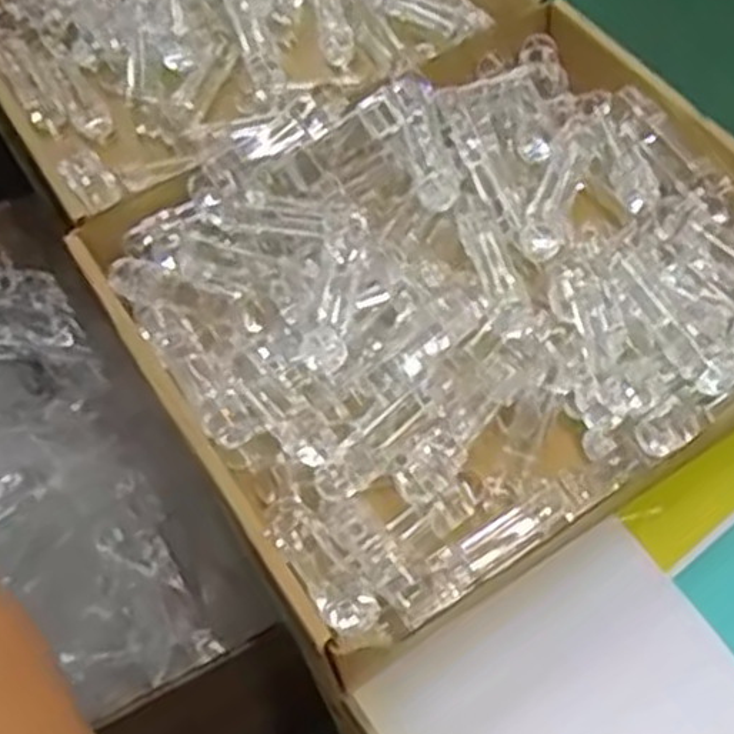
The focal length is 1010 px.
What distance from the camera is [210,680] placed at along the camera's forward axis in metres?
0.561

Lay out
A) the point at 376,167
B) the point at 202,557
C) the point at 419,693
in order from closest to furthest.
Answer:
the point at 419,693 < the point at 376,167 < the point at 202,557

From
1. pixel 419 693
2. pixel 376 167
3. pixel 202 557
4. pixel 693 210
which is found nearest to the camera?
pixel 419 693

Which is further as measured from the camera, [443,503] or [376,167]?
[376,167]

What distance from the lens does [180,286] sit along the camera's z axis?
21.08 inches

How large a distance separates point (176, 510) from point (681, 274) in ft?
1.305

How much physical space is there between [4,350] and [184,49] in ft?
0.787

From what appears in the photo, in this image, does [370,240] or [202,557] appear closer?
[370,240]

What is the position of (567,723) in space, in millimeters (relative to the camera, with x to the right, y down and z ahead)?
(87, 155, 428)

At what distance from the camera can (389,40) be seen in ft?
2.203

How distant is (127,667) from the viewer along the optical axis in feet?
2.237

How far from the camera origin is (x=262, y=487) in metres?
0.489

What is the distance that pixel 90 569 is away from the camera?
68.1 centimetres

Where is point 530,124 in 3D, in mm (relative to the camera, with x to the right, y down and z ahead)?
(92, -135, 558)

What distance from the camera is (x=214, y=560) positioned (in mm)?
727

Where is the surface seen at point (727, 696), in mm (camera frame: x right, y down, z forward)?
(154, 141, 414)

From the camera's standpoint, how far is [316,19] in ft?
2.233

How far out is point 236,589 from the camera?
730 mm

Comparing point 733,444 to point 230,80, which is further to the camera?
point 230,80

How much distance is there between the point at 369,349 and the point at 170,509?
0.299 m

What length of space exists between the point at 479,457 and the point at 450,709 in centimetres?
11.3

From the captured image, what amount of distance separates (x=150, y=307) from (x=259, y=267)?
59mm

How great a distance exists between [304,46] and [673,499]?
0.396 metres
